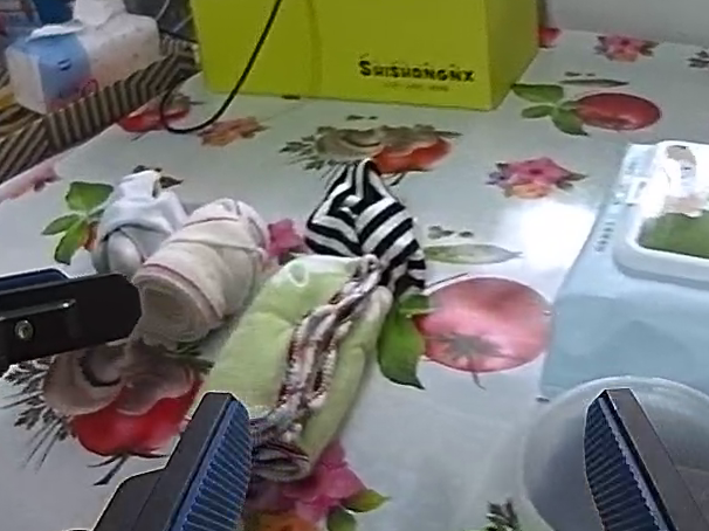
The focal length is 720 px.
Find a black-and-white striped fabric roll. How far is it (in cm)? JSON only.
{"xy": [358, 214], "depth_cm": 35.3}
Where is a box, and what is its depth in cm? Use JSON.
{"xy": [429, 46], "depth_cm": 52.3}
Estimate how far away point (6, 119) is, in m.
0.627
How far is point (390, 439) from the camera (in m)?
0.280
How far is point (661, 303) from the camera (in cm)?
24.6
